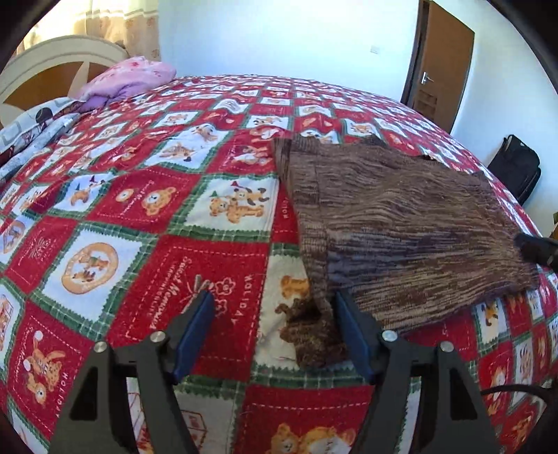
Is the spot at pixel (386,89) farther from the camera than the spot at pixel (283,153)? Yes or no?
Yes
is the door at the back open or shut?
open
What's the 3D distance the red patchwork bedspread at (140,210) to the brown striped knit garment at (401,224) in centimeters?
~22.2 cm
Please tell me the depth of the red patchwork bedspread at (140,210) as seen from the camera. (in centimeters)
~16.5 cm
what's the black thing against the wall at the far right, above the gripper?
a black bag
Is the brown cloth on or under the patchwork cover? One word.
on
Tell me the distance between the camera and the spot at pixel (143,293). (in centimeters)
~11.4 cm
